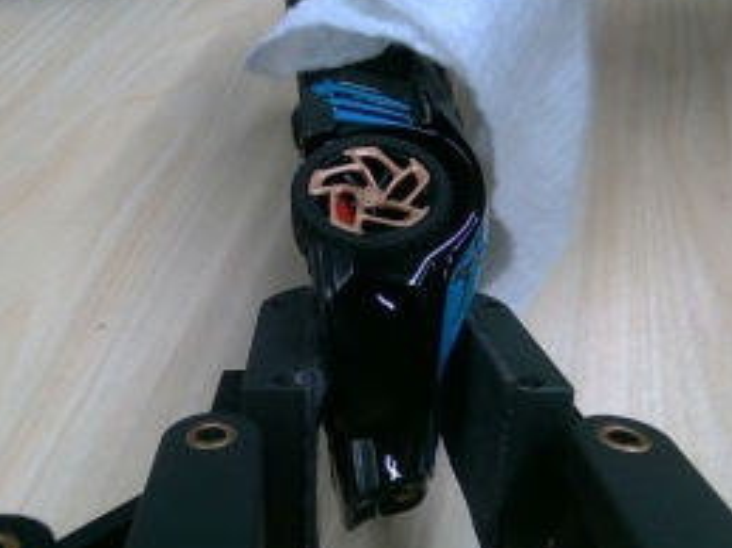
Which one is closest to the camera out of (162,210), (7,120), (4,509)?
(4,509)

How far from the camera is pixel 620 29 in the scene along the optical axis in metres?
0.232

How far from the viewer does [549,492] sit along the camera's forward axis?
75 millimetres

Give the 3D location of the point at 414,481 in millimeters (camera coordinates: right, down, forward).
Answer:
(7, 29, 84)

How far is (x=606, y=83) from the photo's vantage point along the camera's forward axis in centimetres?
21.2

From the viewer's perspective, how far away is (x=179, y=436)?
0.067m

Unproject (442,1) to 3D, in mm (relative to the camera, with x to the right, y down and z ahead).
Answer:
(10, -35, 82)

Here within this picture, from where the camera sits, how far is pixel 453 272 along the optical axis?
2.89 inches

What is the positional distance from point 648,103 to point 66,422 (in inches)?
7.66

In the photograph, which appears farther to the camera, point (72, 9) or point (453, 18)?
point (72, 9)

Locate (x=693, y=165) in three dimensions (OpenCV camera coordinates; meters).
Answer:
(0.096, -0.032, 0.188)

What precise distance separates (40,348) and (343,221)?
10.4 cm

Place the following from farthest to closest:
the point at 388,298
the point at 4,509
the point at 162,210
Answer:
the point at 162,210
the point at 4,509
the point at 388,298

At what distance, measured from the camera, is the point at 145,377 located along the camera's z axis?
137 millimetres

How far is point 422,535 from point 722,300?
0.318ft

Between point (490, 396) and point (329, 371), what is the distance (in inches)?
0.80

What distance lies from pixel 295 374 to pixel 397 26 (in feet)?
0.154

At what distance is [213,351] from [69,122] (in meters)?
0.100

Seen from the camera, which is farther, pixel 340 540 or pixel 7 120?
pixel 7 120

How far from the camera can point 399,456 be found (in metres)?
0.082

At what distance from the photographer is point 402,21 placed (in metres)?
0.082

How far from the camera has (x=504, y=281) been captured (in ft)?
0.498

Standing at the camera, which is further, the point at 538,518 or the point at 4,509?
the point at 4,509
